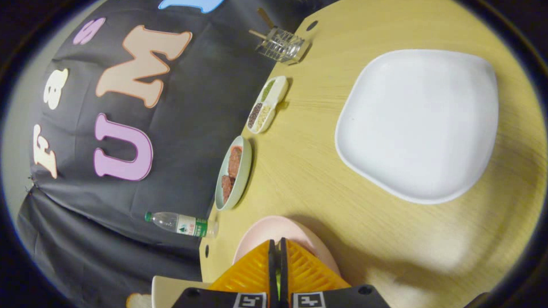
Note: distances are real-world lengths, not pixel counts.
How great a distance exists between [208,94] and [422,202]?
727 mm

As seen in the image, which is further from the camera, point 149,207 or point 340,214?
point 149,207

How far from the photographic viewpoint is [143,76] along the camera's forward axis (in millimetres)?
531

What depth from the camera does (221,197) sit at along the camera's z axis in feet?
1.605

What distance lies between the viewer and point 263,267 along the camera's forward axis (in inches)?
3.77

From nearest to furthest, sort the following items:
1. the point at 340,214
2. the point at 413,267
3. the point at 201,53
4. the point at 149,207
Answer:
the point at 413,267
the point at 340,214
the point at 201,53
the point at 149,207

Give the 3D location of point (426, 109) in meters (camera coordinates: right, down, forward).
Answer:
(0.111, -0.041, 0.100)

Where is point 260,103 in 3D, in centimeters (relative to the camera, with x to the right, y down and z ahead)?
(-3.8, -15.7, 48.7)

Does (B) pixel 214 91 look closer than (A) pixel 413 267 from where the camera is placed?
No

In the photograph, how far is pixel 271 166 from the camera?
0.333m

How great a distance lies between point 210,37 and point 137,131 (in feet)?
1.668

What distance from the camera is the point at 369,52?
18.6 cm

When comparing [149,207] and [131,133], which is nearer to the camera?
[131,133]

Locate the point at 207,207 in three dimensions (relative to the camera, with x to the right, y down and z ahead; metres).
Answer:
(-0.312, 0.281, 0.798)

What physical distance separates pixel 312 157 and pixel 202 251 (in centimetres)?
69.4

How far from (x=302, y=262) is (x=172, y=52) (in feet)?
2.667

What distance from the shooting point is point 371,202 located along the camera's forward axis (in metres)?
0.132

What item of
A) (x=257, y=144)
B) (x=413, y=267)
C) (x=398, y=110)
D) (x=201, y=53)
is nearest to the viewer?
(x=413, y=267)

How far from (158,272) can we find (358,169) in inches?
37.04

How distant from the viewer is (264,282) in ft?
0.253

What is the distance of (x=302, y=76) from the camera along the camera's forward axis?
34.9 centimetres

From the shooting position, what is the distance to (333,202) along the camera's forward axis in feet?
0.568

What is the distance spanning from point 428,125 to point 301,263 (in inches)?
5.57
